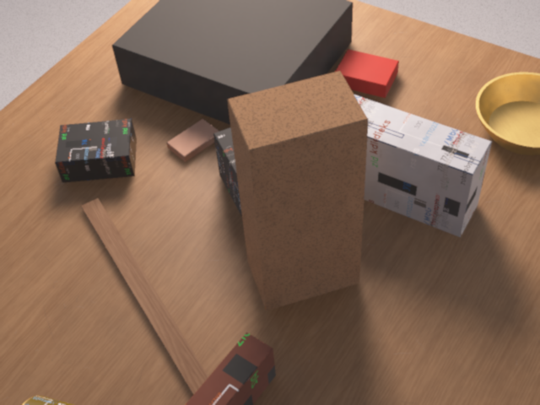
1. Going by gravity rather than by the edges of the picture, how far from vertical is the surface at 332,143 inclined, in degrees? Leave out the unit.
0
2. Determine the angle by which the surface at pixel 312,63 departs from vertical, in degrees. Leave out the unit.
0
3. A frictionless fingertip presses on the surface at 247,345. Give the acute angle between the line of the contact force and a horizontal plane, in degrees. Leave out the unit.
90
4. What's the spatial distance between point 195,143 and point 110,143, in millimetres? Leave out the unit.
94
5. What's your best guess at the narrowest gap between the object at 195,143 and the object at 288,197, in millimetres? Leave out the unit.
159
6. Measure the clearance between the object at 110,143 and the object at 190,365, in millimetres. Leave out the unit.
32
